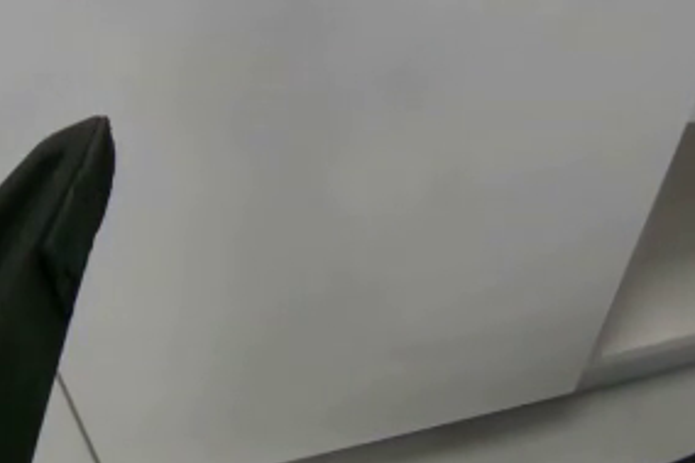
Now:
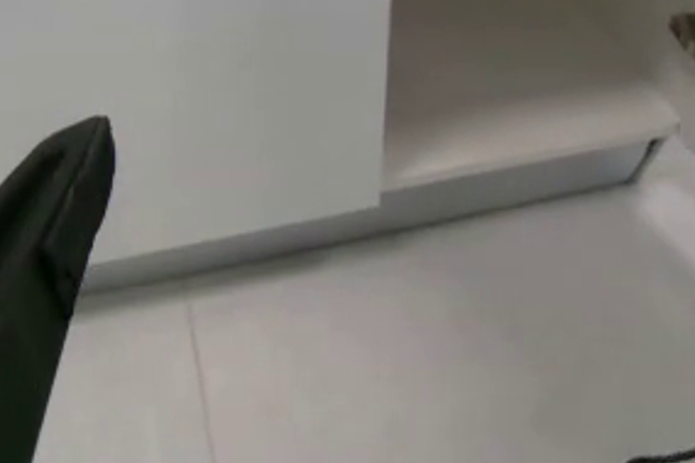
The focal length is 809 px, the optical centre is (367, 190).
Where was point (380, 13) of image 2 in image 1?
[647, 205]
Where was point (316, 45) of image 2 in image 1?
[562, 243]
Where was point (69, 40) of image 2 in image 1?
[270, 261]
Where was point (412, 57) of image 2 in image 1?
hidden
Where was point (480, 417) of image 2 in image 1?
out of view
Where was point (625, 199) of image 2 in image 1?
out of view
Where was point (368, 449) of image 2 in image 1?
out of view
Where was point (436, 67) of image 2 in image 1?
hidden
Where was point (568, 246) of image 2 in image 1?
out of view
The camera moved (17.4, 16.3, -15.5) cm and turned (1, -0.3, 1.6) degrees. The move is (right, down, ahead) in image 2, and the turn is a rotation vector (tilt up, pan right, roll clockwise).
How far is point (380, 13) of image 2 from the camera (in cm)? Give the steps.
In image 1: (647, 205)
Lens distortion: small
Without the rotation = (647, 205) rotated by (-1, 0.3, -1.6) degrees = (652, 211)
Parallax in x = 652 - 380 = 272 px
Pixels from centre = 652 - 367 = 285 px
Depth = (focal length * move right - pixels from centre * move ahead) / parallax = (809 * 17.4 - 285 * (-15.5)) / 272 = (14076.6 - (-4417.5)) / 272 = 18494.1 / 272 = 68.0 cm
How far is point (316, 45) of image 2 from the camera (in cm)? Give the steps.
In image 1: (562, 243)
Lens distortion: small
Without the rotation = (562, 243) rotated by (-1, 0.3, -1.6) degrees = (568, 252)
Parallax in x = 568 - 316 = 252 px
Pixels from centre = 568 - 367 = 201 px
Depth = (focal length * move right - pixels from centre * move ahead) / parallax = (809 * 17.4 - 201 * (-15.5)) / 252 = (14076.6 - (-3115.5)) / 252 = 17192.1 / 252 = 68.2 cm
